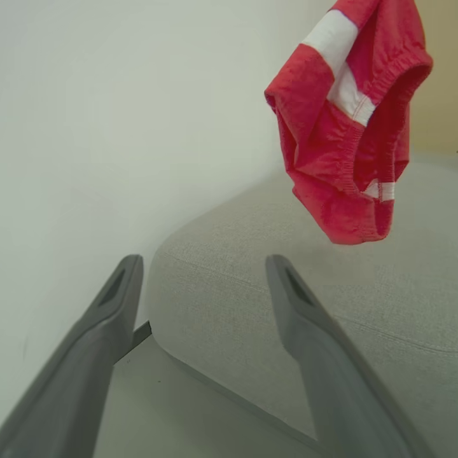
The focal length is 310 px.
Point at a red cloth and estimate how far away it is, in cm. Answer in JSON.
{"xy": [339, 93], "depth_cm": 29.4}
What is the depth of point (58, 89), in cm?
49.1
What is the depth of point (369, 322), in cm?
37.4
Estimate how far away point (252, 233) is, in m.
0.550
